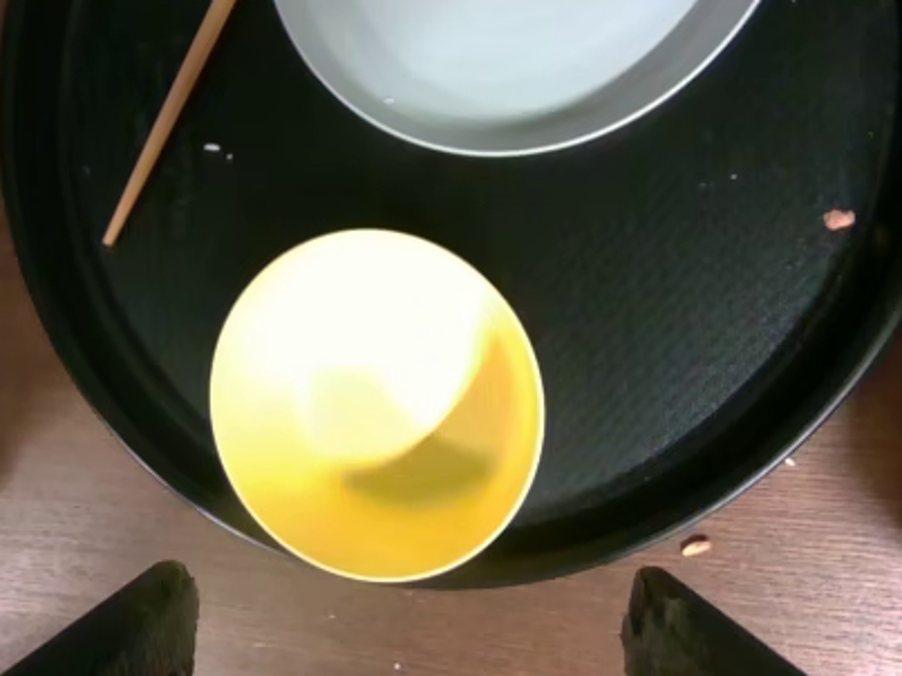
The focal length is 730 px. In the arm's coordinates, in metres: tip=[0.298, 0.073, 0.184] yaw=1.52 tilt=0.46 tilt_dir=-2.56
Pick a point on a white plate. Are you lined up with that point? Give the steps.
White plate: at (498, 43)
Going straight down, the gripper lands at: (540, 409)
Offset right in the picture ≈ -0.020 m
Offset up in the picture ≈ 0.133 m
Picture right, in the arm's axes = (cos(yaw), sin(yaw)) = (cos(1.52), sin(1.52)) = (0.051, 0.999)
Picture up, in the arm's axes = (-sin(yaw), cos(yaw)) = (-0.999, 0.051)
Move = offset right * picture right + offset up * picture up = -0.020 * (0.051, 0.999) + 0.133 * (-0.999, 0.051) = (-0.134, -0.013) m
Target = tip + move = (0.298, 0.073) + (-0.134, -0.013) = (0.164, 0.060) m
Distance to move = sqrt((-0.134)^2 + (-0.013)^2) = 0.135 m
Lined up (within 0.02 m)? 0.135 >= 0.02, so no
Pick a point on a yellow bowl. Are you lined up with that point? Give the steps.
Yellow bowl: at (379, 408)
Going straight down, the gripper lands at: (540, 409)
Offset right in the picture ≈ -0.064 m
Offset up in the picture ≈ -0.006 m
Picture right, in the arm's axes = (cos(yaw), sin(yaw)) = (cos(1.52), sin(1.52)) = (0.051, 0.999)
Picture up, in the arm's axes = (-sin(yaw), cos(yaw)) = (-0.999, 0.051)
Move = offset right * picture right + offset up * picture up = -0.064 * (0.051, 0.999) + (-0.006) * (-0.999, 0.051) = (0.003, -0.064) m
Target = tip + move = (0.298, 0.073) + (0.003, -0.064) = (0.301, 0.009) m
Distance to move = sqrt(0.003^2 + (-0.064)^2) = 0.064 m
Lined up (within 0.02 m)? 0.064 >= 0.02, so no
